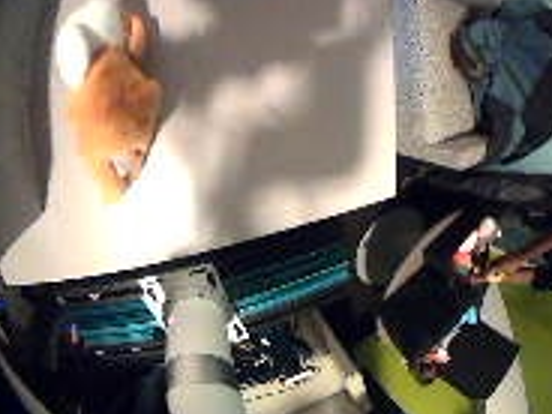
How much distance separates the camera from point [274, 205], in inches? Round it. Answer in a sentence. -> Point [274, 205] sits 12 in from the camera.
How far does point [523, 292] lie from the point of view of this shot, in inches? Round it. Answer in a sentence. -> Along the camera's viewing axis, point [523, 292] is 40 in out.
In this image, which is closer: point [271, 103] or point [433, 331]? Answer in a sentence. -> Out of point [271, 103] and point [433, 331], closest to the camera is point [271, 103].
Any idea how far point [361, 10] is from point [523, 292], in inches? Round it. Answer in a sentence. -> As the crow flies, point [361, 10] to point [523, 292] is 86 in.
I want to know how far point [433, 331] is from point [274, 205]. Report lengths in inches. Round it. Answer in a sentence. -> The distance from point [433, 331] to point [274, 205] is 30 in.
